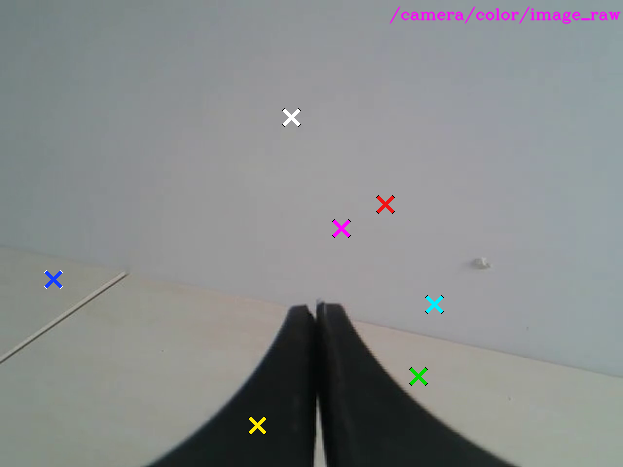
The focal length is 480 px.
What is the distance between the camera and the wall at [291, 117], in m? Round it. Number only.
0.65
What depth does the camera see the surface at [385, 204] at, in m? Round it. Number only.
0.67
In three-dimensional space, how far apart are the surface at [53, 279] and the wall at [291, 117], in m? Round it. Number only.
0.44
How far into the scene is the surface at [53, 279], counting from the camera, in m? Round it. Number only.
0.73
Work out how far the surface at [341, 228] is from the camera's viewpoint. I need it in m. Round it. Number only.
0.69
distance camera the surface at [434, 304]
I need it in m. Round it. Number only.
0.70
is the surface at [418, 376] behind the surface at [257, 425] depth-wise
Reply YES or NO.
YES.
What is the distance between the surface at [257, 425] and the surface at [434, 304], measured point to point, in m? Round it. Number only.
0.67
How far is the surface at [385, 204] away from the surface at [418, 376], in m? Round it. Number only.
0.23
